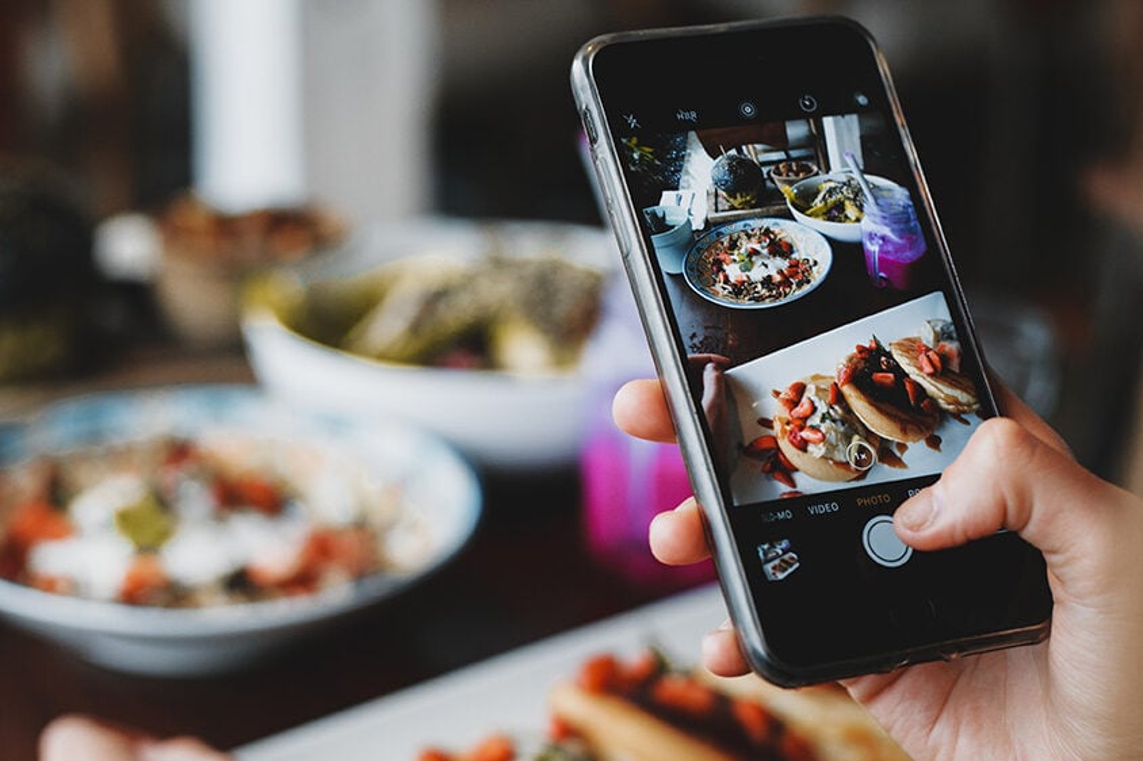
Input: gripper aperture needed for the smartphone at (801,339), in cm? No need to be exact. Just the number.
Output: 8
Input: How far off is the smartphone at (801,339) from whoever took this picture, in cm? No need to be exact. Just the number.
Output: 49
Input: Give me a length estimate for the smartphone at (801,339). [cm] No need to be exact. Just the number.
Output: 16
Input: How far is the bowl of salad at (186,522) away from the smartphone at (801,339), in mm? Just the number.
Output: 254
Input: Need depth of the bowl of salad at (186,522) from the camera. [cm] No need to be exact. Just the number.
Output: 66
